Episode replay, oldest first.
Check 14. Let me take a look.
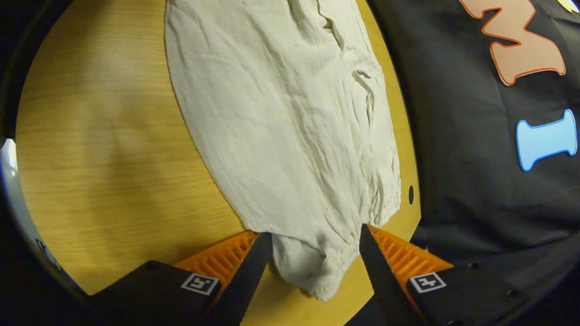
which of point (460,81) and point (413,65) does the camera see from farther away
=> point (413,65)
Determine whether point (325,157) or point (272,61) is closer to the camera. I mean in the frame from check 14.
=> point (272,61)
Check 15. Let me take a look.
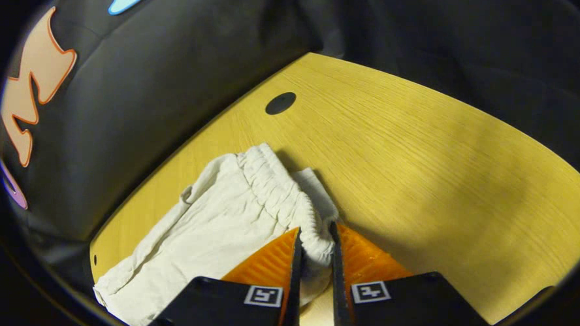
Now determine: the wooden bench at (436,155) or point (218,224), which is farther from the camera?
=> point (218,224)
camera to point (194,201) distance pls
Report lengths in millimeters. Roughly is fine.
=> 233
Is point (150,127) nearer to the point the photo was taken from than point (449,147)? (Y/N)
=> N
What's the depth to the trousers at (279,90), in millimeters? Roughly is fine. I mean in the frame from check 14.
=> 156
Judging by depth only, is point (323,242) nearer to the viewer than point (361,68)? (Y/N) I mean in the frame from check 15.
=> Y
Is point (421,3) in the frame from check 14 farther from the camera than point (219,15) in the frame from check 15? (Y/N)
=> Y
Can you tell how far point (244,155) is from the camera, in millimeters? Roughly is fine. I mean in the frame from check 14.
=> 139
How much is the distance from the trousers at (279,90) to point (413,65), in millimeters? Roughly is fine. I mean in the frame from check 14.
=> 629
